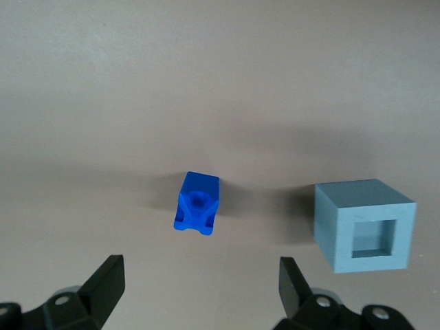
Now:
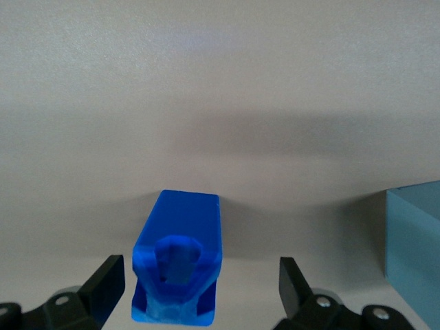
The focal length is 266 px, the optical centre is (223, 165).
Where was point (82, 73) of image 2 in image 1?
[153, 104]
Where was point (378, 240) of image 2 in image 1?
[310, 214]
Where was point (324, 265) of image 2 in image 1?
[277, 225]
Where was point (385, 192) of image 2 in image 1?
[314, 185]
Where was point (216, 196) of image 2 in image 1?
[218, 178]
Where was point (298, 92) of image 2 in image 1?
[268, 124]
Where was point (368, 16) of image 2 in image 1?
[308, 89]
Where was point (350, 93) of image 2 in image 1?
[296, 128]
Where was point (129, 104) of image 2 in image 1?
[176, 122]
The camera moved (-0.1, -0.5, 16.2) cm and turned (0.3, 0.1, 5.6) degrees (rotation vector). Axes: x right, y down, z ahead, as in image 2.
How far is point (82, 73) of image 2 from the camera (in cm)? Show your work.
In image 1: (153, 104)
Lens distortion: small
With the camera's turn undone = (153, 104) rotated by (-0.3, -0.1, -5.6) degrees = (147, 113)
Disparity in x = 147 - 82 = 65 px
Pixels from centre = 147 - 223 = -76 px
Depth = (focal length * move right - pixels from centre * move ahead) / disparity = (266 * (-0.1) - (-76) * 16.2) / 65 = (-26.6 - (-1231.2)) / 65 = 1204.6 / 65 = 18.5 cm
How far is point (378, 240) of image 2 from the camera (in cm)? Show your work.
In image 1: (310, 214)
Lens distortion: small
With the camera's turn undone = (310, 214) rotated by (-0.3, -0.1, -5.6) degrees = (314, 207)
Disparity in x = 314 - 378 = -64 px
Pixels from centre = 314 - 223 = 91 px
Depth = (focal length * move right - pixels from centre * move ahead) / disparity = (266 * (-0.1) - 91 * 16.2) / (-64) = (-26.6 - 1474.2) / (-64) = -1500.8 / (-64) = 23.4 cm
